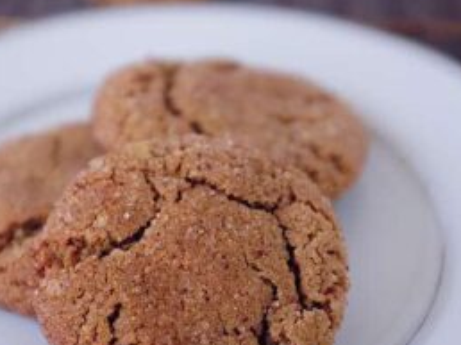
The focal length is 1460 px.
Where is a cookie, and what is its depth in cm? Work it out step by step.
Position in the image: (234, 115)
Endpoints: (102, 86), (367, 140)
Size in pixels = √((367 − 102)² + (140 − 86)²) = 270 px
Physical size ≈ 7.3 cm
Distance = focal length × physical size ÷ size in pixels = 1460 × 7.3 ÷ 270 = 39.5 cm
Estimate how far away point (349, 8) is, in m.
0.524
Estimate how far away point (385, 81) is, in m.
0.444
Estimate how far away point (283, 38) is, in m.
0.464
